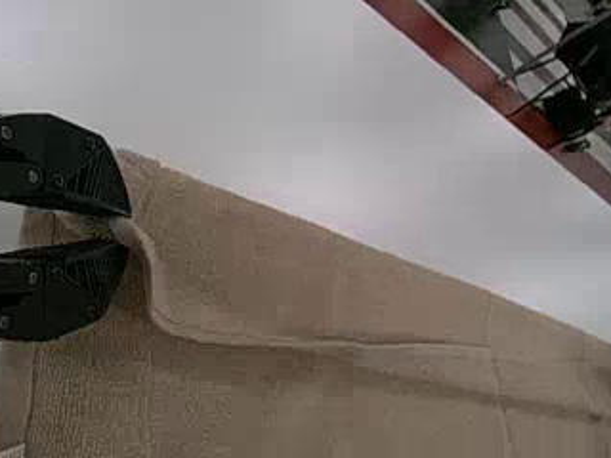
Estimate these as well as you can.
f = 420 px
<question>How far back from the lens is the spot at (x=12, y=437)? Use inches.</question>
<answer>6.7 inches</answer>
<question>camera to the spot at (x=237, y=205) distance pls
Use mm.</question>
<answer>275 millimetres</answer>
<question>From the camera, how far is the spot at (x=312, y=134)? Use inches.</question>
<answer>14.9 inches</answer>
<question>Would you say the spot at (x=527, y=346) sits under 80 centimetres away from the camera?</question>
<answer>yes</answer>
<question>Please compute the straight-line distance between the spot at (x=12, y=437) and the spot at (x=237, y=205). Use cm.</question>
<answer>17.2 centimetres</answer>
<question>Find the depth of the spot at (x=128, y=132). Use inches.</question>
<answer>10.4 inches</answer>
